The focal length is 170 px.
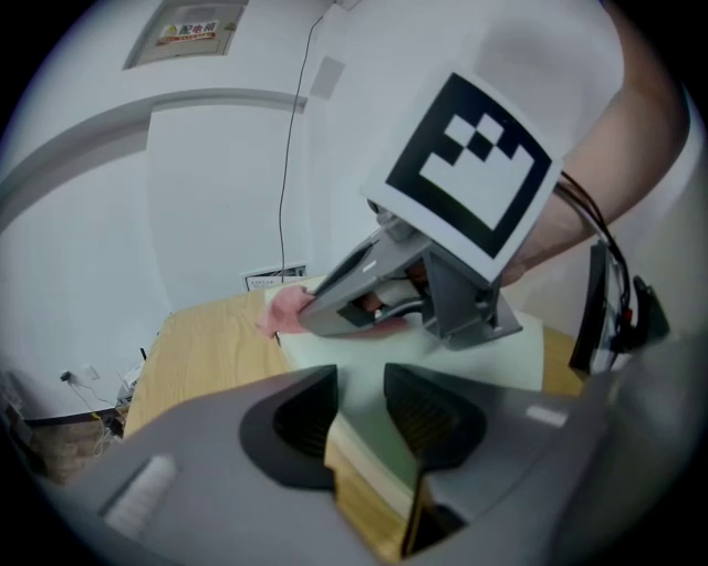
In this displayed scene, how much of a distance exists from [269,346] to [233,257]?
59.0 cm

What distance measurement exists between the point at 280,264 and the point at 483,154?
79.8 centimetres

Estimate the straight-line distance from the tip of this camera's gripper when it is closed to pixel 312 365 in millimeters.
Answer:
45

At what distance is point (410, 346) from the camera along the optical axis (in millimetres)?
133

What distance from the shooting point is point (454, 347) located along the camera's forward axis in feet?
0.416

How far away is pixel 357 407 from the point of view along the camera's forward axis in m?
0.088

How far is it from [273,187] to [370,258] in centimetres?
72.0

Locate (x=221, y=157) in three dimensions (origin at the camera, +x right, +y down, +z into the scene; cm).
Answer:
(-52.3, -48.4, 44.9)

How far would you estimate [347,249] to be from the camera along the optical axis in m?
0.702

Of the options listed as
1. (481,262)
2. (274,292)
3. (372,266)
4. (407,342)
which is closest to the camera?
(481,262)

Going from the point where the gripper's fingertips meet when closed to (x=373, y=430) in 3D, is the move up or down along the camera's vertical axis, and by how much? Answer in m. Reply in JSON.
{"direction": "down", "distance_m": 0.029}

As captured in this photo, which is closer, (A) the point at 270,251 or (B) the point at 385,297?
(B) the point at 385,297

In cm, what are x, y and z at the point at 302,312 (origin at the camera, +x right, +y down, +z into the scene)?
(-4.9, 2.7, 14.3)

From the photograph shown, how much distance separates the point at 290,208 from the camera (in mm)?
674

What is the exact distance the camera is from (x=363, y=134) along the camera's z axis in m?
0.466

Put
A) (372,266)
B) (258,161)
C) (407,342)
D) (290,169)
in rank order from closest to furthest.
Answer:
1. (372,266)
2. (407,342)
3. (258,161)
4. (290,169)

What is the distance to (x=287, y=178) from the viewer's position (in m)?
0.621

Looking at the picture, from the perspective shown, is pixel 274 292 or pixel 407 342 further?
pixel 274 292

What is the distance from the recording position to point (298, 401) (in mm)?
49

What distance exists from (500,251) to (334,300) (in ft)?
0.340

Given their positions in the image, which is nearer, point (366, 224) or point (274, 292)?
point (274, 292)

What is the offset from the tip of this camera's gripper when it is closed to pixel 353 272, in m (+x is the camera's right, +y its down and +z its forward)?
(-0.011, -0.061, 0.012)

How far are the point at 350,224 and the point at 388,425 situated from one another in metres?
0.652

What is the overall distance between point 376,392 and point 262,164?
823mm

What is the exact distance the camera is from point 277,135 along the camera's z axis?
534 millimetres

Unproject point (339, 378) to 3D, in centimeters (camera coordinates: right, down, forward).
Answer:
(-1.3, 6.8, 10.8)

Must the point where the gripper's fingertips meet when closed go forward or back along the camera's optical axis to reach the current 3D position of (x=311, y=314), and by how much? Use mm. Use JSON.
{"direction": "forward", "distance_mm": 23}
